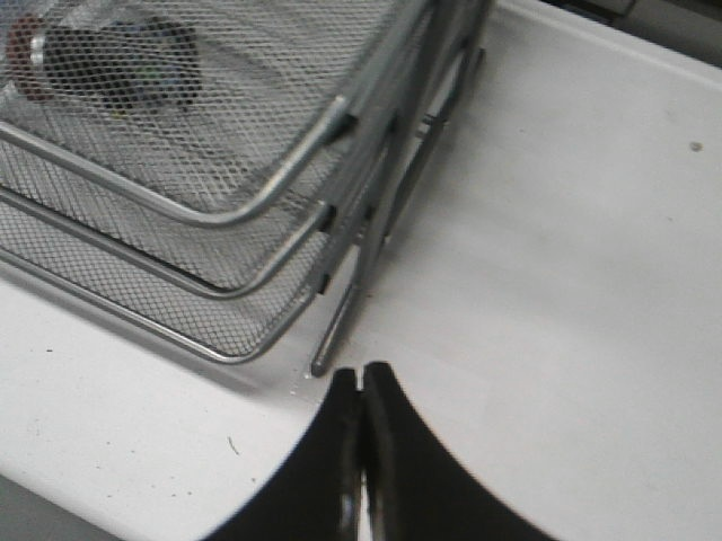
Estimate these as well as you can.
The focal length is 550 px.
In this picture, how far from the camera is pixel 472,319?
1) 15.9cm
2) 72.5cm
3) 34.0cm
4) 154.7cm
3
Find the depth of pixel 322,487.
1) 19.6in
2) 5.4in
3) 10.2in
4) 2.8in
4
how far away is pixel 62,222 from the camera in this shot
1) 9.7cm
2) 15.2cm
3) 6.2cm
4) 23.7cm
4
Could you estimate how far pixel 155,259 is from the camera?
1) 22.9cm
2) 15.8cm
1
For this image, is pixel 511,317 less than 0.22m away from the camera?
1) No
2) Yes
1
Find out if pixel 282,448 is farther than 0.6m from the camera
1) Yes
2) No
2
